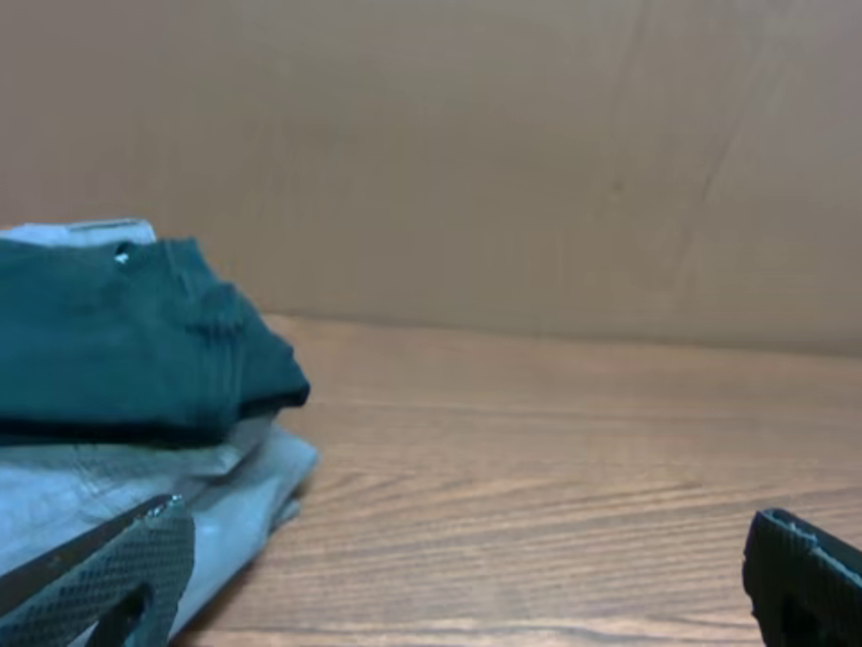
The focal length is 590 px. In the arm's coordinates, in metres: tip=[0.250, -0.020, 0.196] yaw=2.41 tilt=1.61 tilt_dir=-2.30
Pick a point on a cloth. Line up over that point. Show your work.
Cloth: pixel (70, 342)
Spot straight below the gripper: below the picture
Offset right in the picture ≈ -0.176 m
Offset up in the picture ≈ 0.167 m
Picture right, in the arm's axes = (cos(yaw), sin(yaw)) = (cos(2.41), sin(2.41)) = (-0.744, 0.668)
Picture up, in the arm's axes = (-sin(yaw), cos(yaw)) = (-0.668, -0.744)
Move = offset right × picture right + offset up × picture up = -0.176 × (-0.744, 0.668) + 0.167 × (-0.668, -0.744) = (0.019, -0.242) m
Target = tip + move = (0.250, -0.020) + (0.019, -0.242) = (0.269, -0.262) m
Length of the move = √(0.019² + (-0.242)²) = 0.243 m
Already lined up (within 0.02 m)? 0.243 ≥ 0.02, so no
